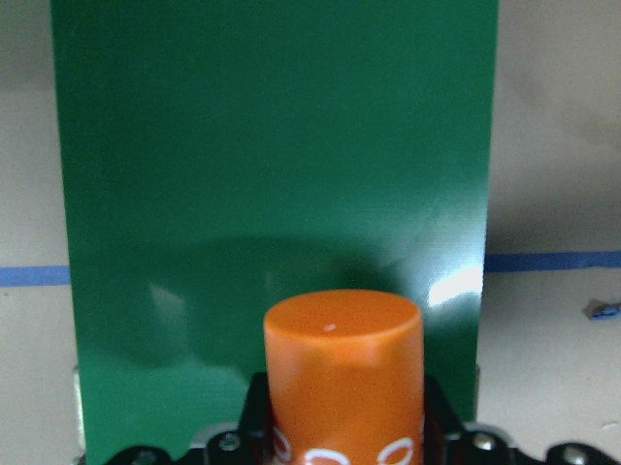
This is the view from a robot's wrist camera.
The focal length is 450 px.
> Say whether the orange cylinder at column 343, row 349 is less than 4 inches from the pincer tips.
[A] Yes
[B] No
A
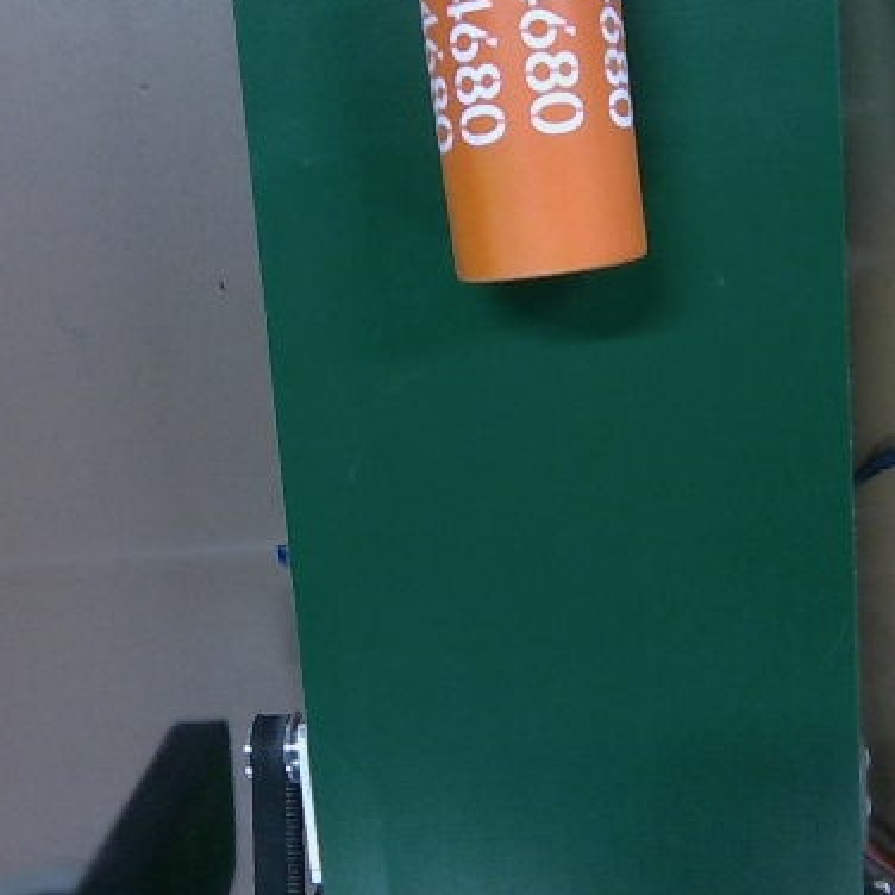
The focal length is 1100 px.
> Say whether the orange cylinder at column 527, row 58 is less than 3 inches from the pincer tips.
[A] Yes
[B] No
B
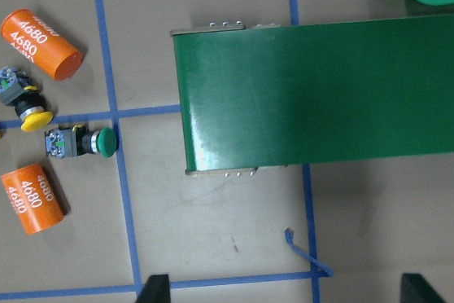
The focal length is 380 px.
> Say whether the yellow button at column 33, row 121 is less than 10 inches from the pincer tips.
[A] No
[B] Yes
A
